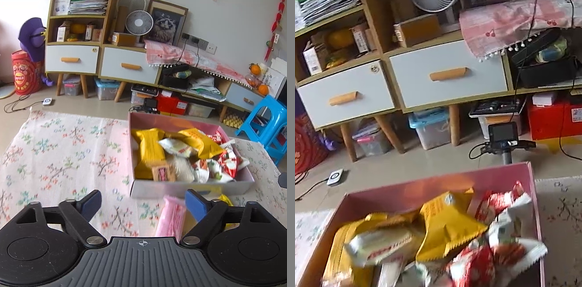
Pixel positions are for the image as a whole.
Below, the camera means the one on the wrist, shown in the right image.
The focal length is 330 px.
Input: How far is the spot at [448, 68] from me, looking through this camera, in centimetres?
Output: 106.4
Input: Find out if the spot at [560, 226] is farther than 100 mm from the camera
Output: Yep.
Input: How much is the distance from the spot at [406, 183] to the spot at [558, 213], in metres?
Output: 0.190
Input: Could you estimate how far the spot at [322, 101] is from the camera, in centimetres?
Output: 119.9
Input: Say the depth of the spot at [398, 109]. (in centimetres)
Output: 117.3
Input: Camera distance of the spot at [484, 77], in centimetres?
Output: 105.7
